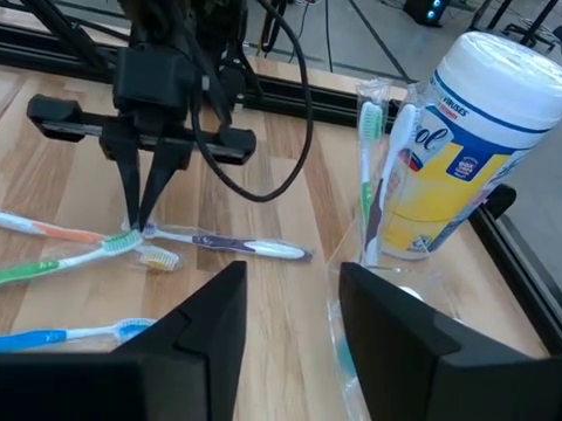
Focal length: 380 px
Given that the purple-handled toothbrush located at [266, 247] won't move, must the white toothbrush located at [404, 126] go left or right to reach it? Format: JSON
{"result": "left"}
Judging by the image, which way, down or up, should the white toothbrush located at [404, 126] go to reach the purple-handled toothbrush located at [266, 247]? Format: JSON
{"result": "down"}
